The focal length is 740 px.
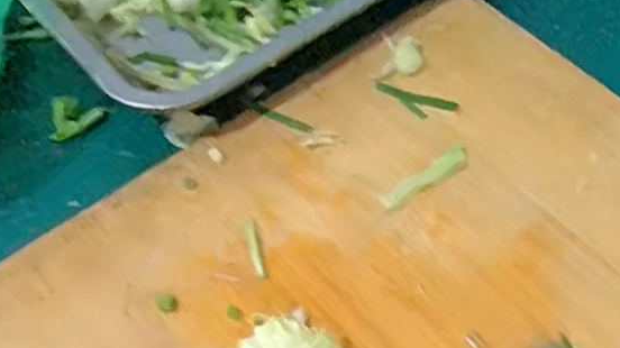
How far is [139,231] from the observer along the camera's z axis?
39.2cm

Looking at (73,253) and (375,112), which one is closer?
(73,253)

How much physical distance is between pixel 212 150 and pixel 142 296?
0.299 feet

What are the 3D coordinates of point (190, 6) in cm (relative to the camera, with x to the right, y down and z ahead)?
(-7.7, -10.9, 50.6)

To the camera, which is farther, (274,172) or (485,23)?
(485,23)

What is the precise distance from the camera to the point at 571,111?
416mm

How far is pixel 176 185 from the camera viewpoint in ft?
1.34

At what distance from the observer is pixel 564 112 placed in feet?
1.37

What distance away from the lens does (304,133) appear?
42.1 cm

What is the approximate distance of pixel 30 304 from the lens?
37.6 cm

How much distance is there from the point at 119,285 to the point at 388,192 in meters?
0.14

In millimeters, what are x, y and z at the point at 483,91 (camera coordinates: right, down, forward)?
(102, -48, 433)

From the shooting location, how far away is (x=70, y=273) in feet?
1.26

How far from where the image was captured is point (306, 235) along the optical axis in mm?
389

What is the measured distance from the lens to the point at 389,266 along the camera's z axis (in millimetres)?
372

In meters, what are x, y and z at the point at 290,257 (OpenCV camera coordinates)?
(-0.009, 0.043, 0.382)

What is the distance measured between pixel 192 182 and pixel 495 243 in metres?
0.16

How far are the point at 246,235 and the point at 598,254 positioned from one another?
18.0 centimetres

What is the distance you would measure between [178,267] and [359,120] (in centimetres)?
13.1

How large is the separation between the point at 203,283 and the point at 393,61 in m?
0.18
